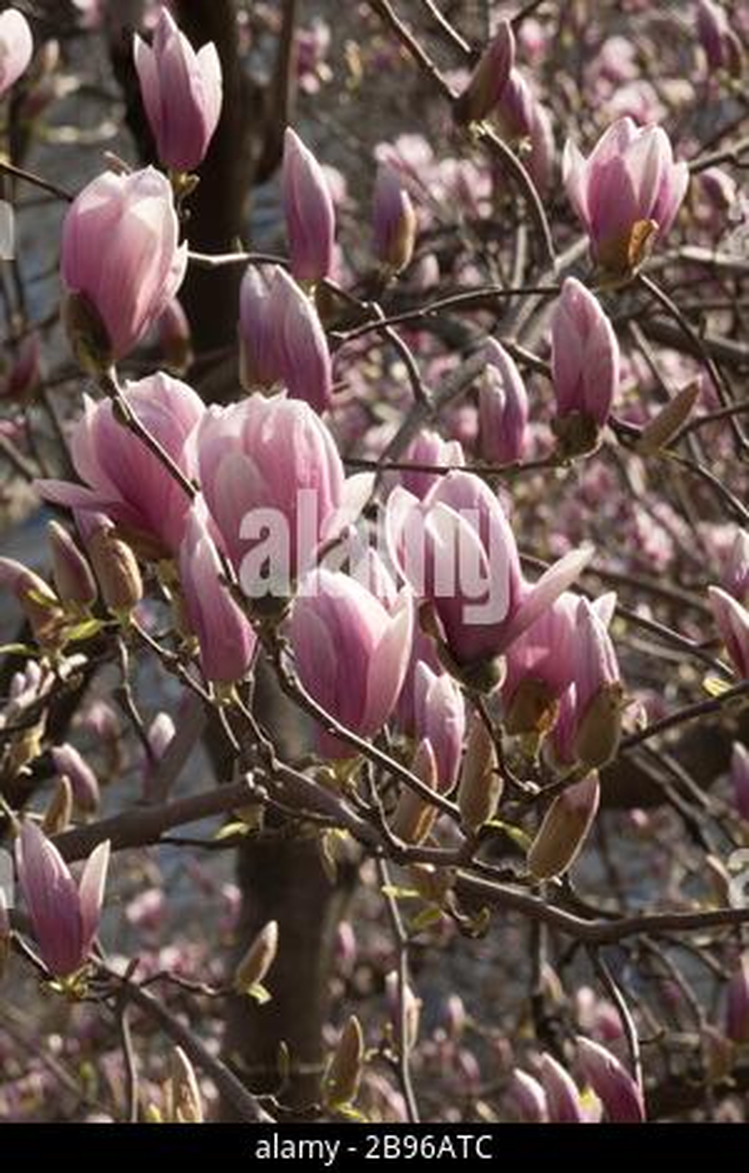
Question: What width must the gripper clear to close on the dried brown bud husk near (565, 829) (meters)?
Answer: 0.015

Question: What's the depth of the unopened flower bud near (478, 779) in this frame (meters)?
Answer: 0.946

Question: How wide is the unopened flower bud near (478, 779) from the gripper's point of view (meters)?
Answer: 0.014

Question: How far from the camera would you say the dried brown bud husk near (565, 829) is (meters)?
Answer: 0.956

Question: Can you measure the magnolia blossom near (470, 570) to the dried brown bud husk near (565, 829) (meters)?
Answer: 0.113

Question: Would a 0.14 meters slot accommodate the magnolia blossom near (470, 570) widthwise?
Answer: yes

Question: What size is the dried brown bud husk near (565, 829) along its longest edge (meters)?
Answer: 0.042

